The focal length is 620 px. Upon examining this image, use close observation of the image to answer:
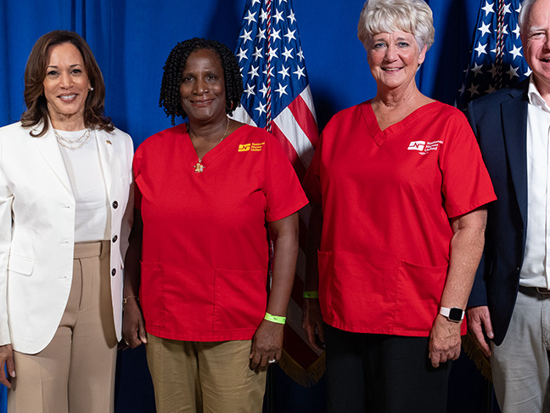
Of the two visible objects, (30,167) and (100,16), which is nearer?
(30,167)

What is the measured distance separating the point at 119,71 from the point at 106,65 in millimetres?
69

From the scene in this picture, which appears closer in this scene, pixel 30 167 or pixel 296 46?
pixel 30 167

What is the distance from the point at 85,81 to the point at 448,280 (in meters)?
1.34

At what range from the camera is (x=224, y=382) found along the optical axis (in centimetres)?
201

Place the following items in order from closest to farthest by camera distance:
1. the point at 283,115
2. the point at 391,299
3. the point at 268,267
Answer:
the point at 391,299, the point at 268,267, the point at 283,115

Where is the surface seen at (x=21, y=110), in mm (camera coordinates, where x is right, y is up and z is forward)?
(-1231, 471, 3092)

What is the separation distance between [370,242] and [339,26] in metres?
1.47

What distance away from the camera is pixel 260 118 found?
108 inches

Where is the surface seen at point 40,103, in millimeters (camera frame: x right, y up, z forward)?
(-782, 346, 2116)

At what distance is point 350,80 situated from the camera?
117 inches

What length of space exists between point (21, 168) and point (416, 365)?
53.5 inches

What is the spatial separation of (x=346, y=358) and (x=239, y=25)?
1.80m

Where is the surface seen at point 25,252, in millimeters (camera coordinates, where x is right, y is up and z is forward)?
(-774, -143, 1983)

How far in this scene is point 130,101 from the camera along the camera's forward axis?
310 cm

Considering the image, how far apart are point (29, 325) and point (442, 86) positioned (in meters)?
2.04

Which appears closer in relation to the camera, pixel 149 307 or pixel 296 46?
pixel 149 307

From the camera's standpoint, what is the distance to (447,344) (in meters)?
1.82

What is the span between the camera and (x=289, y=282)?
204 centimetres

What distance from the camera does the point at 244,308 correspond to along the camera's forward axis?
2.00 meters

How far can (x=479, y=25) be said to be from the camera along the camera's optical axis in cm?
257

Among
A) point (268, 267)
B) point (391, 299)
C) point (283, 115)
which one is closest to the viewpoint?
point (391, 299)

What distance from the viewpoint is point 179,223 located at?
6.51ft
